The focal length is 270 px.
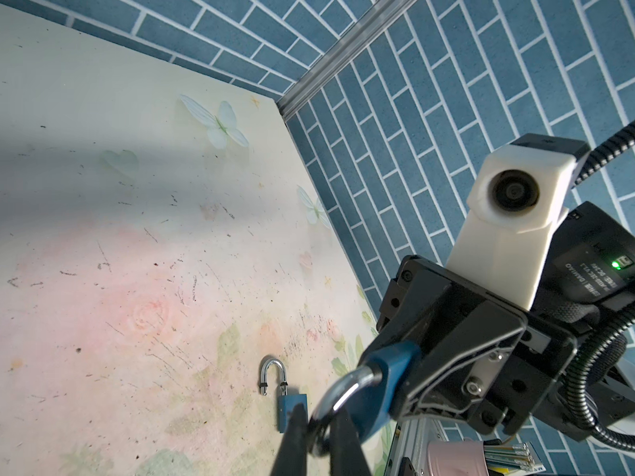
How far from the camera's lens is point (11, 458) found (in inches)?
6.21

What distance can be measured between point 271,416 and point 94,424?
0.18 meters

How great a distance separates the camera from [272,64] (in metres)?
0.53

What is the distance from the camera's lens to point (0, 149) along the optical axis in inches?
8.73

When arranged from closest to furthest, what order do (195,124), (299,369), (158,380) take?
(158,380) → (299,369) → (195,124)

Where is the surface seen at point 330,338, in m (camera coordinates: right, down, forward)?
(0.023, 0.169, 0.463)

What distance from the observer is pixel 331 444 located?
71 millimetres

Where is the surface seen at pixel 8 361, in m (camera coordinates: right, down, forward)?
(-0.211, 0.078, 0.175)

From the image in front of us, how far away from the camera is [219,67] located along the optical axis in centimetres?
47.1

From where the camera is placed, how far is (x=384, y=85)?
1.946 feet

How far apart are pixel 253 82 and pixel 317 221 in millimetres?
285

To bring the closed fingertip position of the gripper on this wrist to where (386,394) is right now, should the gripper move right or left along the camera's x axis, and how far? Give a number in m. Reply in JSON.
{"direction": "right", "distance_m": 0.028}

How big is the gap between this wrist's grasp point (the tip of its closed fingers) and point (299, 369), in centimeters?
31.5

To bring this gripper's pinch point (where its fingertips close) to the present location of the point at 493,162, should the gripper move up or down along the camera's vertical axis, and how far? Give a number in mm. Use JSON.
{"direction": "up", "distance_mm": 90}

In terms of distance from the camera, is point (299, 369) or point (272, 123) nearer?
point (299, 369)

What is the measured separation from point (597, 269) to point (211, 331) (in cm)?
32.5

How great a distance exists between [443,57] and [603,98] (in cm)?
25.8

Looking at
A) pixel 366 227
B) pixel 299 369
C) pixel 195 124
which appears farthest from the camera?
pixel 366 227

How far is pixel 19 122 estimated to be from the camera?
23.9cm

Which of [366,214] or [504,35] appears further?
[366,214]

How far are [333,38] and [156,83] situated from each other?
0.34 m

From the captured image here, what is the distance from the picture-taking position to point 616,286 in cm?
14.4

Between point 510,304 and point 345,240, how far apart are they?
56.3 centimetres

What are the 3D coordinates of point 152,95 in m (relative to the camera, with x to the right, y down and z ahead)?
(-0.216, -0.173, 0.365)

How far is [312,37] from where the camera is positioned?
517mm

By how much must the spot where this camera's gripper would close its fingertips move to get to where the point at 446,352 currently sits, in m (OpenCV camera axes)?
(0.060, -0.009, 0.030)

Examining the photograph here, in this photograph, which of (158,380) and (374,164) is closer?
(158,380)
